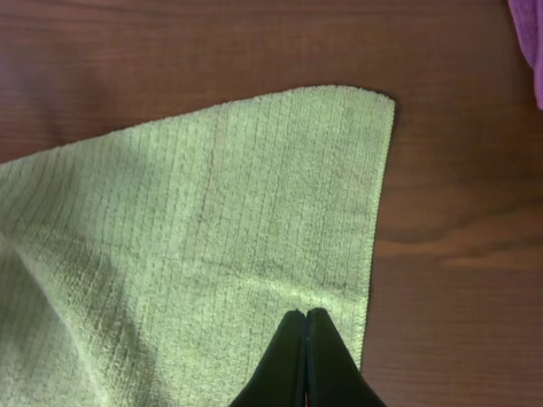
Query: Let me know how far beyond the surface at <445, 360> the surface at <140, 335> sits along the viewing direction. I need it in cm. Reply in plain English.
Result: It's 4.4 cm farther away.
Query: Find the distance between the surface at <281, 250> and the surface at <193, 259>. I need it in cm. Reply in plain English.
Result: About 6.6 cm, straight-line.
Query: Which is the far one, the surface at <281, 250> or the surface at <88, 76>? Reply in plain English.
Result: Probably the surface at <88, 76>.
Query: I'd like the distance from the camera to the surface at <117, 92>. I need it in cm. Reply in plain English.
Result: Roughly 32.1 cm.
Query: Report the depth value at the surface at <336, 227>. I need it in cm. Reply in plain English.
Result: About 26.1 cm from the camera.
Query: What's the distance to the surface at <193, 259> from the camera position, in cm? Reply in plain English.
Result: It's 27.8 cm away.
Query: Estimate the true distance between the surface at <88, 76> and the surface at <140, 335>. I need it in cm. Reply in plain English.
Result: Close to 22.0 cm.
